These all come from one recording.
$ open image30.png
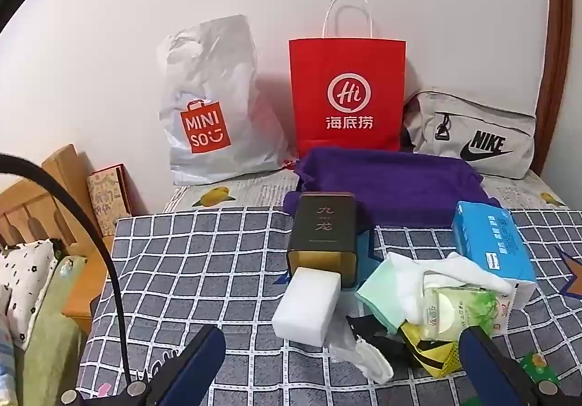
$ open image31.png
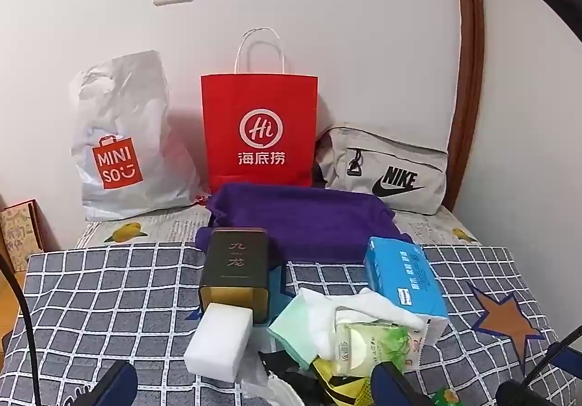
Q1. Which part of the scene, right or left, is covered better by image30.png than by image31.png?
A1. left

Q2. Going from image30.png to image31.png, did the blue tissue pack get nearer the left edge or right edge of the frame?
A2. left edge

